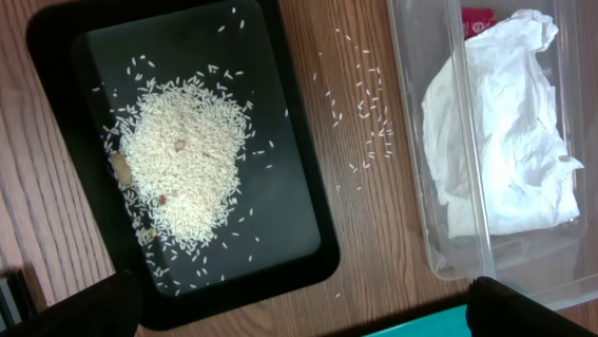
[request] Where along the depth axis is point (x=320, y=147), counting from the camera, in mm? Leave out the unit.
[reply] 332
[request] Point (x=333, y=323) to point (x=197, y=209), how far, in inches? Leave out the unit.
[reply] 7.4
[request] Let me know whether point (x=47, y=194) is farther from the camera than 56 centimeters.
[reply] no
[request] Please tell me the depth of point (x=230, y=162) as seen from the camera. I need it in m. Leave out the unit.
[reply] 0.319
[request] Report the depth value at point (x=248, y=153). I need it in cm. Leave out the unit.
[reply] 32.1
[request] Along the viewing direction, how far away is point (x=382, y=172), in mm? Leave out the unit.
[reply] 344
